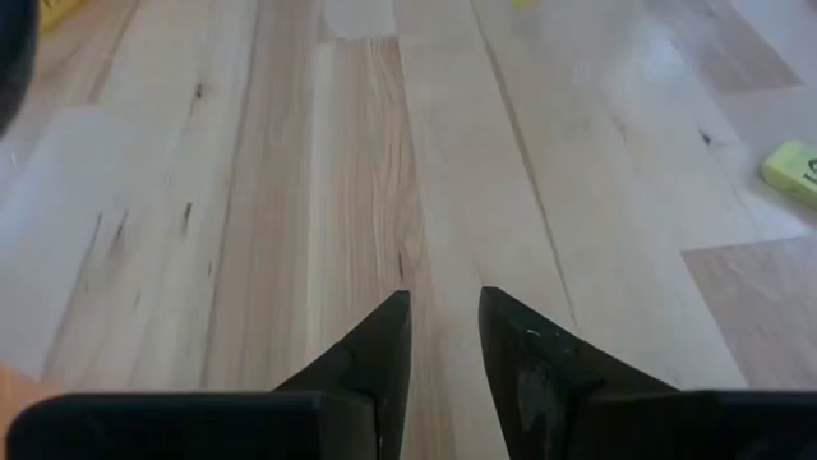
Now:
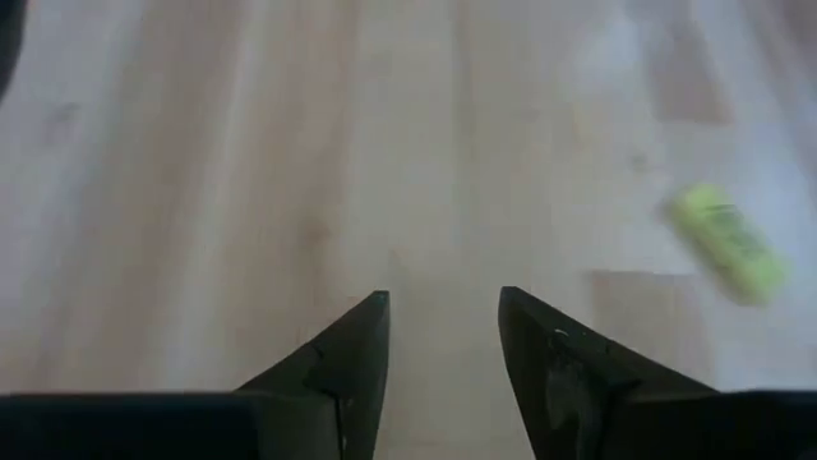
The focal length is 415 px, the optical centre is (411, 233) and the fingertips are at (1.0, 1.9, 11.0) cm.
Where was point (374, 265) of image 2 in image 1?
[463, 274]
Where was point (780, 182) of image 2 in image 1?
out of view
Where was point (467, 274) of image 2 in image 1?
[554, 271]
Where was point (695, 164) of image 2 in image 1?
[772, 127]
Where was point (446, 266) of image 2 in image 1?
[531, 267]
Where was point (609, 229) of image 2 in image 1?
[692, 207]
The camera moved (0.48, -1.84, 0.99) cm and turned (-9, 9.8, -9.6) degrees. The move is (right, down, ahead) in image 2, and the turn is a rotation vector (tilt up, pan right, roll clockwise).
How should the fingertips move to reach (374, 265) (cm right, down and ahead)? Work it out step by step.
Same point in image 1: (463, 274)
Lens distortion: small
Corrected for the turn = (463, 274) rotated by (9, -9.8, 9.6) degrees = (390, 211)
Shift in y = 211 - 265 = -54 px
Pixels from centre = 211 - 233 = -22 px
Depth = (focal length * move down - pixels from centre * move ahead) / shift = (415 * (-1.84) - (-22) * 0.99) / (-54) = (-763.6 - (-21.78)) / (-54) = -741.82 / (-54) = 13.7 cm
Right of the camera = (x - centre x) * depth / focal length = (374 - 411) * 13.7 / 415 = -1.2 cm
Down from the camera = (y - centre y) * depth / focal length = (265 - 233) * 13.7 / 415 = 1.1 cm
Offset = (right, down, depth) - fingertips = (-1.2, 1.1, 13.7) - (1.0, 1.9, 11.0) = (-2.2, -0.8, 2.7) cm
Between the fingers? no
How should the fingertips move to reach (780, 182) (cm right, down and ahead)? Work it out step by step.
Same point in image 1: out of view, so can't triangulate
Depth by eye ≈ 18.5 cm
Right of the camera ≈ 16.7 cm
Down from the camera ≈ -2.3 cm
Offset = (right, down, depth) - fingertips = (16.7, -2.3, 18.5) - (1.0, 1.9, 11.0) = (15.7, -4.2, 7.5) cm
Between the fingers? no
